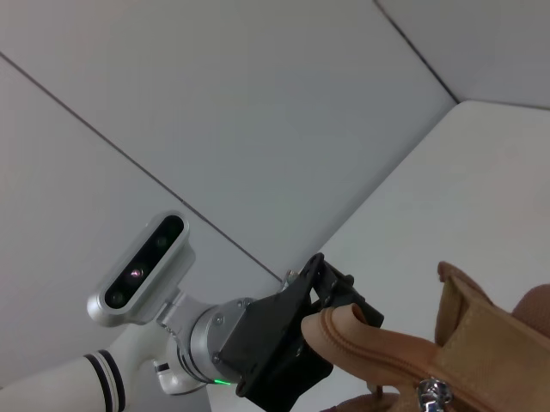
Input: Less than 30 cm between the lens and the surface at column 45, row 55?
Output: No
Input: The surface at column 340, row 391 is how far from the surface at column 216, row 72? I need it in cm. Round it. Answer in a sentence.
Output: The Euclidean distance from the surface at column 216, row 72 to the surface at column 340, row 391 measures 45 cm.
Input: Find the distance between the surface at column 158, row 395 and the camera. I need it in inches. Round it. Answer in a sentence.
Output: Looking through the camera, the surface at column 158, row 395 is about 32 in away.
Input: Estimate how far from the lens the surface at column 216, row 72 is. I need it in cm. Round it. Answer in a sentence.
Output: The distance from the camera to the surface at column 216, row 72 is 72 cm.
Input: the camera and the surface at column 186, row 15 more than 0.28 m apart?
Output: Yes
